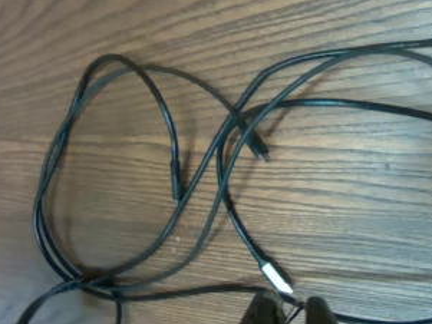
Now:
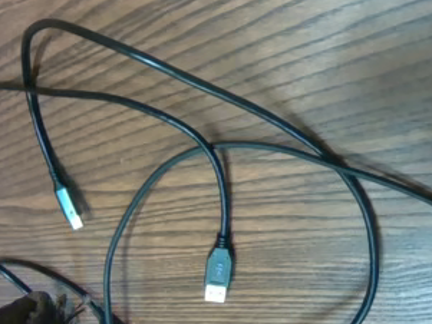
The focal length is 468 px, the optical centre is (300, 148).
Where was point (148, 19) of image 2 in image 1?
[355, 0]
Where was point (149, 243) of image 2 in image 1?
[286, 197]
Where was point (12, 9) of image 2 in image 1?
out of view
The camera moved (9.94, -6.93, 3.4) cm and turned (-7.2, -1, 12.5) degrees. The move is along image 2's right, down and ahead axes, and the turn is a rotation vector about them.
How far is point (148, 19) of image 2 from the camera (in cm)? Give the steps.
In image 1: (355, 0)
Lens distortion: small
Without the rotation = (355, 0) rotated by (7.2, 1, -12.5) degrees = (325, -78)
Parallax in x = 325 - 148 = 177 px
Pixels from centre = 325 - 300 = 25 px
Depth = (focal length * move right - pixels from centre * move ahead) / parallax = (468 * 9.94 - 25 * 3.4) / 177 = (4651.92 - 85) / 177 = 4566.92 / 177 = 25.8 cm
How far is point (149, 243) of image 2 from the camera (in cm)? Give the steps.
In image 1: (286, 197)
Lens distortion: small
Without the rotation = (286, 197) rotated by (7.2, 1, -12.5) degrees = (299, 139)
Parallax in x = 299 - 149 = 150 px
Pixels from centre = 299 - 300 = -1 px
Depth = (focal length * move right - pixels from centre * move ahead) / parallax = (468 * 9.94 - (-1) * 3.4) / 150 = (4651.92 - (-3.4)) / 150 = 4655.32 / 150 = 31.0 cm
